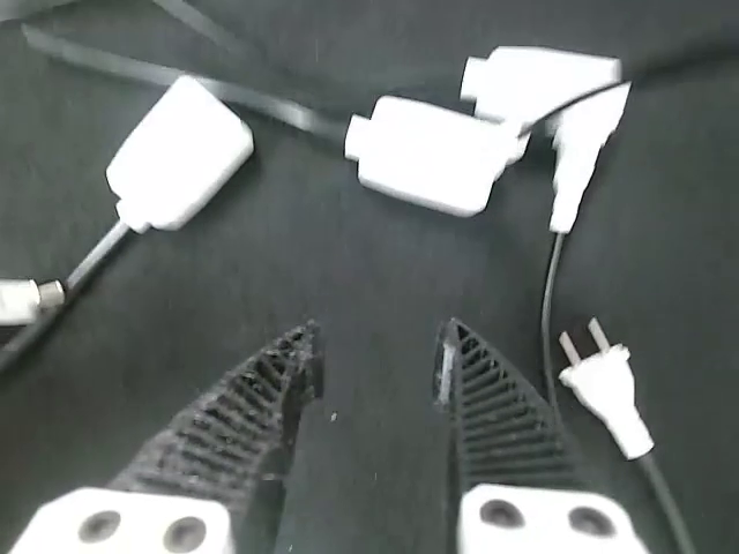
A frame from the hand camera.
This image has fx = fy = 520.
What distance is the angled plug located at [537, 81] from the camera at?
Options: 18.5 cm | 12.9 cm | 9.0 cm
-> 18.5 cm
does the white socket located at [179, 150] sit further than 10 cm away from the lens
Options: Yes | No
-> Yes
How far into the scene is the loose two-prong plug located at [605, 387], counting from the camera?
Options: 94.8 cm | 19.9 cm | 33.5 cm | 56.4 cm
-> 19.9 cm
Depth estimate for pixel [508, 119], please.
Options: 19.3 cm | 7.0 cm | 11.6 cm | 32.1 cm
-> 19.3 cm
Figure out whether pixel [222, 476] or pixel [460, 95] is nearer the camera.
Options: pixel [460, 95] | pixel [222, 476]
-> pixel [222, 476]
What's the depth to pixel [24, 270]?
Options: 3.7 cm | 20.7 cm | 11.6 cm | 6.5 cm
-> 20.7 cm
